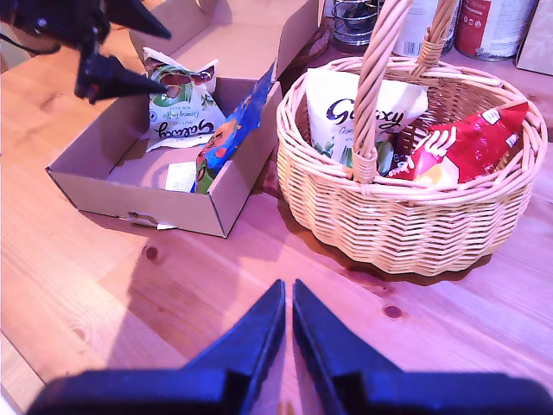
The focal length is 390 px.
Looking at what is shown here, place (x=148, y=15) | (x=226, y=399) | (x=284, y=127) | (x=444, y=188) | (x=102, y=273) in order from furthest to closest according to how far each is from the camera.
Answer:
1. (x=148, y=15)
2. (x=102, y=273)
3. (x=284, y=127)
4. (x=444, y=188)
5. (x=226, y=399)

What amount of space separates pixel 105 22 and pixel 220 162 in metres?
0.190

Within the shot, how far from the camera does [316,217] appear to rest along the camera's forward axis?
1.119ft

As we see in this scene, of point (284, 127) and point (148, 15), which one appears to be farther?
point (148, 15)

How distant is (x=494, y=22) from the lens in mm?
537

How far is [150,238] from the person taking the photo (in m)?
0.430

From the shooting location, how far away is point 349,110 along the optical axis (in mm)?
335

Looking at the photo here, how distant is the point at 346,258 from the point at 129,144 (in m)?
0.335

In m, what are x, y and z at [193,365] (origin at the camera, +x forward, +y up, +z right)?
(0.079, -0.031, -0.018)

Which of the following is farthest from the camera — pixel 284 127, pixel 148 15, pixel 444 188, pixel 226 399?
pixel 148 15

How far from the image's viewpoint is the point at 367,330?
1.086 ft

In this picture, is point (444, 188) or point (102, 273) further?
point (102, 273)

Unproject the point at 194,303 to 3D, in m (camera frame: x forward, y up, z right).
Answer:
(0.369, -0.089, -0.082)

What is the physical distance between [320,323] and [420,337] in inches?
10.19

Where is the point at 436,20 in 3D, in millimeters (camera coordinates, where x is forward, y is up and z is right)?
(329, 159, 129)

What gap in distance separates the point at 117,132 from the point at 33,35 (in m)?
0.142

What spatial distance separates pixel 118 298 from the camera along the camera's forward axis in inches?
15.08

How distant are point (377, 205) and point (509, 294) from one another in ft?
0.497

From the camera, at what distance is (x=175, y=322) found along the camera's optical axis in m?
0.359

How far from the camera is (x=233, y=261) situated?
15.57 inches

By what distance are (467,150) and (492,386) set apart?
29.7 centimetres

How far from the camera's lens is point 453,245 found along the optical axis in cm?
30.9

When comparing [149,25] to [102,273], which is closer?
[102,273]
